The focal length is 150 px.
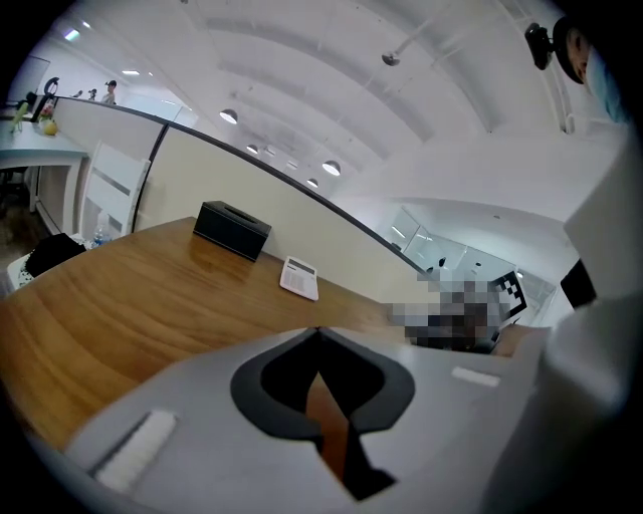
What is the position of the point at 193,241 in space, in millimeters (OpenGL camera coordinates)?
(-325, 36, -325)

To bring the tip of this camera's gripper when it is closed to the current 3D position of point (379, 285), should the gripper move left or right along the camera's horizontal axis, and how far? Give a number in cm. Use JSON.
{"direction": "right", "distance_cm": 28.7}

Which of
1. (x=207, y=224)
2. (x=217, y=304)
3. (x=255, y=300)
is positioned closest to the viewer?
(x=217, y=304)

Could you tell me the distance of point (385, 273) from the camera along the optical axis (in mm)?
695

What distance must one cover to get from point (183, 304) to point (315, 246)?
453 mm

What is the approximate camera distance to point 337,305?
470mm

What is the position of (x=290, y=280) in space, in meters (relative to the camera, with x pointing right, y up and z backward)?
(-0.081, -0.071, -0.421)

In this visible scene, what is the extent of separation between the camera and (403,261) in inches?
27.50

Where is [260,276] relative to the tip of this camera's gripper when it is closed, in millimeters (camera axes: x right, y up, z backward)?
(-161, -2, -269)

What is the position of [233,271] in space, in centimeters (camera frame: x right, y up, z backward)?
(-20.2, -3.8, -32.8)

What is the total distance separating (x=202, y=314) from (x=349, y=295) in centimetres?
52.3

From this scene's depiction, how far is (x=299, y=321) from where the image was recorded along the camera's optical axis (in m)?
0.307

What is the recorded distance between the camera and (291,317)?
1.000ft

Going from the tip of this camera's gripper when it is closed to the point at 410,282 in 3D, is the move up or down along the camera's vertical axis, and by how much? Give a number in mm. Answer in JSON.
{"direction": "down", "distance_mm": 98}

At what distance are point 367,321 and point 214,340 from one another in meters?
0.445

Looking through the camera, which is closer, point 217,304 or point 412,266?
point 217,304

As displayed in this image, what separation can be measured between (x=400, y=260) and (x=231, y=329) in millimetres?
728

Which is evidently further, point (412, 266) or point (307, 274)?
point (412, 266)

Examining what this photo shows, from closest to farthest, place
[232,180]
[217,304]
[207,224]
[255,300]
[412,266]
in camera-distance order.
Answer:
1. [217,304]
2. [255,300]
3. [207,224]
4. [232,180]
5. [412,266]

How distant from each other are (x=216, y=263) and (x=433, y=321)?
418 millimetres

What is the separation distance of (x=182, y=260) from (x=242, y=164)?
0.357 m

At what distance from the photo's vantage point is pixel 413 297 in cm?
81.5

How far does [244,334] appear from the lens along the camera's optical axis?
0.205m

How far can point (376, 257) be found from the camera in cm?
65.2

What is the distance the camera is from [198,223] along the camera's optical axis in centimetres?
34.8

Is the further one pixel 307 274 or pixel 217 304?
pixel 307 274

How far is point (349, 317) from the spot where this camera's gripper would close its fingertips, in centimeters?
36.1
